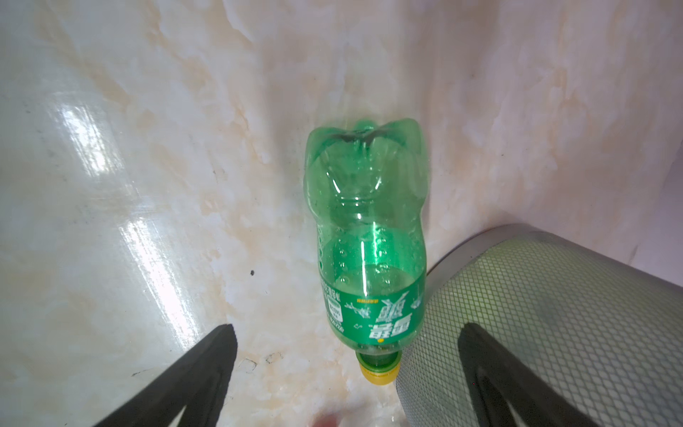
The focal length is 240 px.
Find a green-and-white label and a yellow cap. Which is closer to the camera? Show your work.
Green-and-white label: at (373, 321), depth ≈ 11.8 cm
Yellow cap: at (380, 378), depth ≈ 16.0 cm
Comparison: 11.8 < 16.0
Answer: green-and-white label
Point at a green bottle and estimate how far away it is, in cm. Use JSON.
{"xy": [380, 283], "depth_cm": 11.2}
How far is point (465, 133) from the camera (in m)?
0.169
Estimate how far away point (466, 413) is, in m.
0.141
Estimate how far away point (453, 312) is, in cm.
17.1
